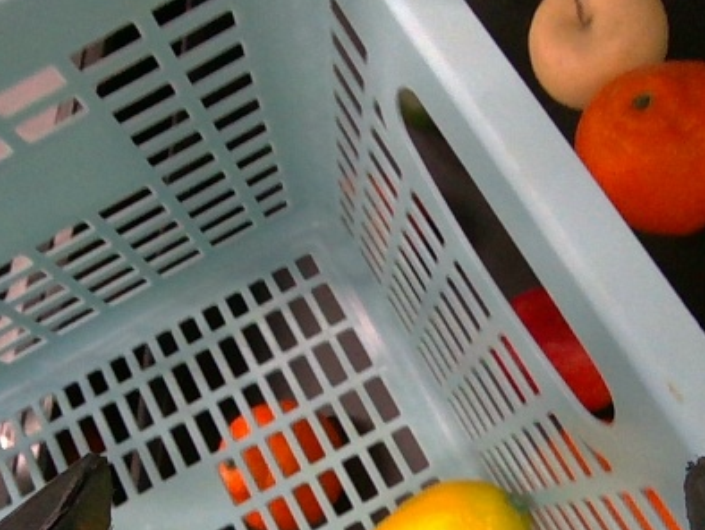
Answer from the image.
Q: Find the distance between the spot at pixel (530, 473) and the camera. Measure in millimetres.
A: 269 millimetres
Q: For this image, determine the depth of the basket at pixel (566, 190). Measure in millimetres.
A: 161 millimetres
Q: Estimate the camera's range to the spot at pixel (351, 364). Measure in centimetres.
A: 37 centimetres
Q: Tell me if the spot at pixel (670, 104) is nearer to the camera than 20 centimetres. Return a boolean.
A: False
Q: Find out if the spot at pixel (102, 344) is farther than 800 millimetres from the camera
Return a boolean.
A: False
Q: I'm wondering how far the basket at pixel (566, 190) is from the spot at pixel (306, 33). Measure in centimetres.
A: 12 centimetres
